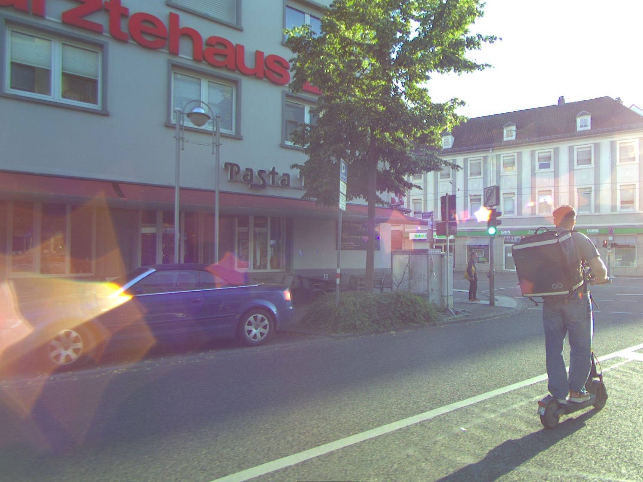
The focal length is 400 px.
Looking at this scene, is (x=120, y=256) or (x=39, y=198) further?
(x=120, y=256)

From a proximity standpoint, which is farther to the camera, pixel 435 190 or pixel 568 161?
pixel 435 190

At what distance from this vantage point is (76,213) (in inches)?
538

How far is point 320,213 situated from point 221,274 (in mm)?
4545

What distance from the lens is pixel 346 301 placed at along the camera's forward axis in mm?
8100

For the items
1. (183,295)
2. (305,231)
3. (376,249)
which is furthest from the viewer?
(376,249)

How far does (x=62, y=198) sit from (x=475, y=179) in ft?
117

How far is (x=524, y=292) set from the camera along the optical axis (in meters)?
3.28

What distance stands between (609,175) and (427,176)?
15.1 metres

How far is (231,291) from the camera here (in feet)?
21.4

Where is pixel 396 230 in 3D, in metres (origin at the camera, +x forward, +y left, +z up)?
(39.90, -7.58, 1.02)

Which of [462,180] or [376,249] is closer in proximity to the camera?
[376,249]

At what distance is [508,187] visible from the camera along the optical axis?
35.6m

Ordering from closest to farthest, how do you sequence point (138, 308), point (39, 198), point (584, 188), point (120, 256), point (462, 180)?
point (138, 308) < point (39, 198) < point (120, 256) < point (584, 188) < point (462, 180)

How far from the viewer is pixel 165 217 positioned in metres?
20.9

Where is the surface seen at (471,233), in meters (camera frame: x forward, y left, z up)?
(37.02, -14.23, 0.66)

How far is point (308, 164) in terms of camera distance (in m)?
10.0

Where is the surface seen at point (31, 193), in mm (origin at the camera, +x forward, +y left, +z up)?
(7272, 5183, 827)

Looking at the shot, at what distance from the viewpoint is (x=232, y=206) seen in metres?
9.34

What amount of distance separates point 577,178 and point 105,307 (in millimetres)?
37099

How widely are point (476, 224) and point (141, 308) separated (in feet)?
117

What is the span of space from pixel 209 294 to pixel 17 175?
5.22 meters

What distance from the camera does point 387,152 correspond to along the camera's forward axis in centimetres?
977
